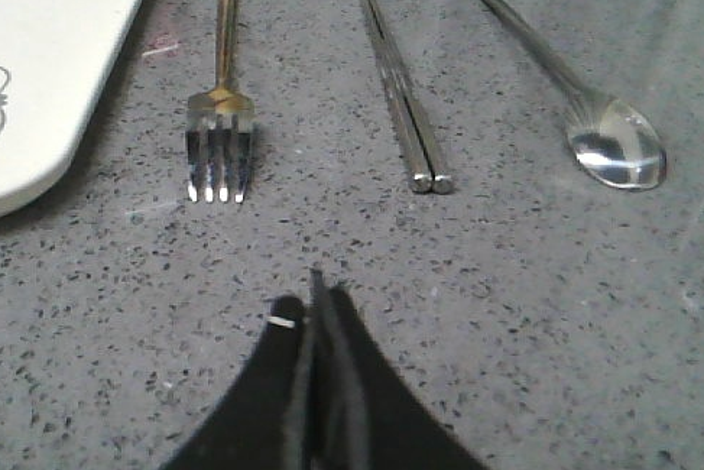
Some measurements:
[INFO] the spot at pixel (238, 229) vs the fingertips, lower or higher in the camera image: higher
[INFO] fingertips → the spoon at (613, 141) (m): 0.20
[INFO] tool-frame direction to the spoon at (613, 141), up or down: down
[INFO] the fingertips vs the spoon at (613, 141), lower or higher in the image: lower
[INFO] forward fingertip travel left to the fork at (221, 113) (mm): 134
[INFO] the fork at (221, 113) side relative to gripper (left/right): left
